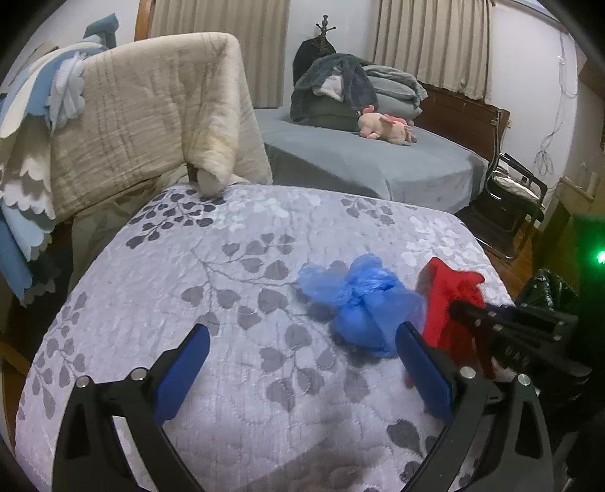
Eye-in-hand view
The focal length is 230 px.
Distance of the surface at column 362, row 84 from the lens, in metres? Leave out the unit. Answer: 1.034
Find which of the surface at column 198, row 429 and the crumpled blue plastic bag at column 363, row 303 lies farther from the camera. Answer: crumpled blue plastic bag at column 363, row 303
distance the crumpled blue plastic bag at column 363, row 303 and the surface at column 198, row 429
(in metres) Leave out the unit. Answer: 0.158
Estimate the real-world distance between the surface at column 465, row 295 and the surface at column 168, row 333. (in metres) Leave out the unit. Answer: 0.275
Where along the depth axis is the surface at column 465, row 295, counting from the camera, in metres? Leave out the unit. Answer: 0.183
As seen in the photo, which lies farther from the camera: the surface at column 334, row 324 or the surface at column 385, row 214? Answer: surface at column 385, row 214
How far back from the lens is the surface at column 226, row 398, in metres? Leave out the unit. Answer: 0.137
